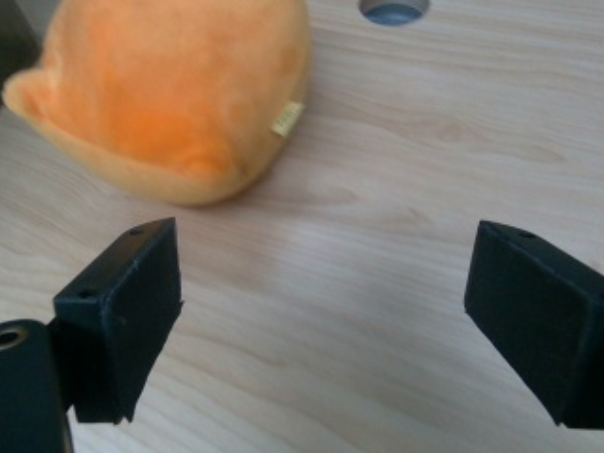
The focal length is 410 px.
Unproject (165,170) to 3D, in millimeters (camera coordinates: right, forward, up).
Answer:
(-60, 175, 24)

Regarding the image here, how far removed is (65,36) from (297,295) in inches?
6.30

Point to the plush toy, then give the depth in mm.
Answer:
[165,95], 170 mm

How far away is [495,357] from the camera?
7.11 inches

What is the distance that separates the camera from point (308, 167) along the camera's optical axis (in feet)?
0.77

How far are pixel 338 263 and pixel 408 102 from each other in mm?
113

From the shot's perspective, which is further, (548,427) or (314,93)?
(314,93)

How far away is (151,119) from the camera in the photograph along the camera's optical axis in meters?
0.17

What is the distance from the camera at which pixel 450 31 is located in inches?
10.93

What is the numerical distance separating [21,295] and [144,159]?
0.373 ft

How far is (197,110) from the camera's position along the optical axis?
0.17 m

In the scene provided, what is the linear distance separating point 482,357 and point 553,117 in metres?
0.14

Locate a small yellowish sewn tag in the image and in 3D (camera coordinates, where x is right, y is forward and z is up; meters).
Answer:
(289,117), at (-0.006, 0.196, 0.052)

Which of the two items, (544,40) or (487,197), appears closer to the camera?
(487,197)

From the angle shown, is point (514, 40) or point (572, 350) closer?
point (572, 350)

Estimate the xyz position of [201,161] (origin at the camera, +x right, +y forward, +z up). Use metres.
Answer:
(-0.043, 0.173, 0.028)

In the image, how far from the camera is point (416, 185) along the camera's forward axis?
0.22 metres

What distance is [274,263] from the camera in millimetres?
210

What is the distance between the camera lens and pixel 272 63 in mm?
184
